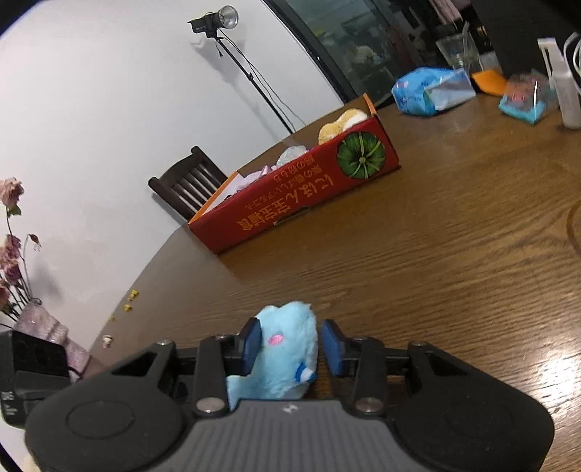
Estimate depth: the blue plastic pack at (432,90). In centimeters, please.
31.1 cm

need distance the blue plastic pack at (432,90) to pixel (117,334)
In centimeters, please.
77.8 cm

What's the range from the camera to pixel (396,173)? In centimeters, please.
27.7 cm

Depth to pixel (296,34), please. In centimeters, please.
133.1 cm

the depth at pixel (153,362)? In centimeters, please.
7.4 cm

